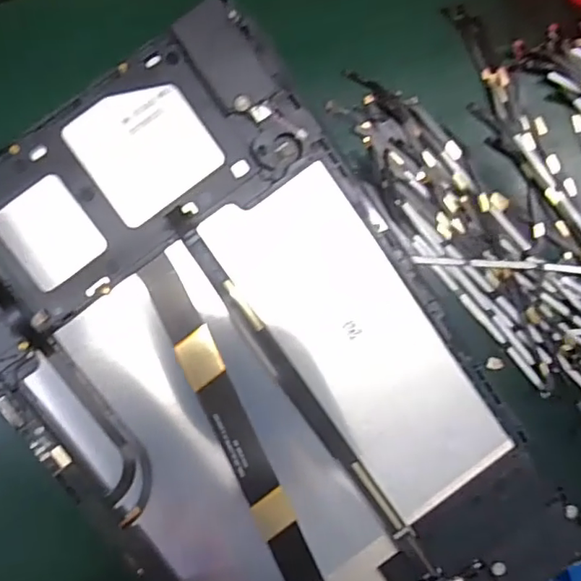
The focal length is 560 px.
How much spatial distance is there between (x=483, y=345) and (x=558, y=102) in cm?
12.5

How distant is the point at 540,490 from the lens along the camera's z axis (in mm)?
220

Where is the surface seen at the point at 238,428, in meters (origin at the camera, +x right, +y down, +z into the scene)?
(-0.020, 0.050, 0.197)

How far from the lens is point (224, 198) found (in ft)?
0.67

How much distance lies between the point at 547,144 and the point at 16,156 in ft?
0.82

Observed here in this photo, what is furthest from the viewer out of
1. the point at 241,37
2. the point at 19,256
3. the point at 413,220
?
the point at 413,220

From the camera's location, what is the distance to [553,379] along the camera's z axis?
0.982 feet

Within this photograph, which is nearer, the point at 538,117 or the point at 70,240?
the point at 70,240

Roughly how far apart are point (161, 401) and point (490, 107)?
8.65 inches

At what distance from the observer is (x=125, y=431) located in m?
0.19

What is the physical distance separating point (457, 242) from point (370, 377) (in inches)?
5.26

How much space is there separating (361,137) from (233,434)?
16.5cm

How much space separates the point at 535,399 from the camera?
0.30 metres

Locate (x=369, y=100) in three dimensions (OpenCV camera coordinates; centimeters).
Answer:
(3.5, -8.8, 29.2)

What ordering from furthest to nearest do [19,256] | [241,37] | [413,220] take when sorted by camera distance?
[413,220] → [241,37] → [19,256]

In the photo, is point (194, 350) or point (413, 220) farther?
point (413, 220)

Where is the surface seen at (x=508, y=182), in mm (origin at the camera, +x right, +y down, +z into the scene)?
(104, -50, 303)

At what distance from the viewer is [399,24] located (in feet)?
1.00

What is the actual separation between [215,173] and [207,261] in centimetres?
3.3

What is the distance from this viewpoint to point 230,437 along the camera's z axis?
0.20 m

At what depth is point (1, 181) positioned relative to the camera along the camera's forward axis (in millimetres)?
185

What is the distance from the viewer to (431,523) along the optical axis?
210 mm

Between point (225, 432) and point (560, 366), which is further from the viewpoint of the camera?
point (560, 366)
